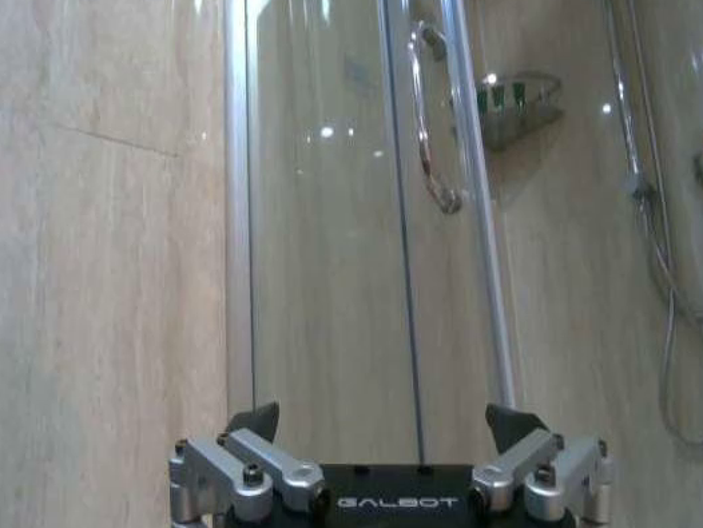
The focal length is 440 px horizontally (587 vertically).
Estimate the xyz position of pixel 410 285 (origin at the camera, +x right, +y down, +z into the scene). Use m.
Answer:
(0.058, 0.015, 0.419)

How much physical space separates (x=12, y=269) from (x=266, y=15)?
0.491 meters

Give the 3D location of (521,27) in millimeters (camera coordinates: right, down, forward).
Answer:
(468, -484, 1190)

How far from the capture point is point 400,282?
1.400 ft

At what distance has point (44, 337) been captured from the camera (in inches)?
21.75

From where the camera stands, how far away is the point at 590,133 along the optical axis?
3.376 feet

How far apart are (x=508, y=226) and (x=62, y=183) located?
99.4cm

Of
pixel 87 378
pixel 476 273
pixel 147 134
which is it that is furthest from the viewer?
pixel 147 134

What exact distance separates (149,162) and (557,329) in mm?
904

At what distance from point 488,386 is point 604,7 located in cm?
96.0

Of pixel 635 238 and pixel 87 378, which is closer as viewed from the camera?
pixel 87 378

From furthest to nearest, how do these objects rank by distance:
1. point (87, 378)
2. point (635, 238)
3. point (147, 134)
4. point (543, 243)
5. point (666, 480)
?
point (543, 243)
point (635, 238)
point (666, 480)
point (147, 134)
point (87, 378)

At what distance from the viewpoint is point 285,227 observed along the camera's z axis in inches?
27.26

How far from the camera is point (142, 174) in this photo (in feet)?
2.160

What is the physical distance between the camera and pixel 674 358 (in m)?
0.841

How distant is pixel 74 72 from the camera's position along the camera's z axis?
0.631 m

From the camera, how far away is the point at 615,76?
0.986 meters

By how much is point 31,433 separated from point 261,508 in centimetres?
54.8

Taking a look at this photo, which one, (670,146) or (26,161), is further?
(670,146)

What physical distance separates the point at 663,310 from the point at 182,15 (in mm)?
998

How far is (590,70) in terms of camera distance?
103.7cm

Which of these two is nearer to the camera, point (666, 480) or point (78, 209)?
point (78, 209)

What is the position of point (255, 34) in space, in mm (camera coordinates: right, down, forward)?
(-164, -300, 772)
